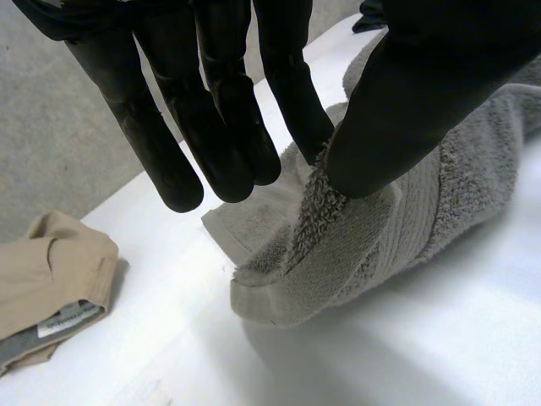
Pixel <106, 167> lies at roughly 72.1 centimetres from the camera.
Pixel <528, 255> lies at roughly 20.3 centimetres from the camera.
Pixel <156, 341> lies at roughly 29.0 centimetres from the camera.
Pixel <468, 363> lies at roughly 17.4 centimetres from the camera.
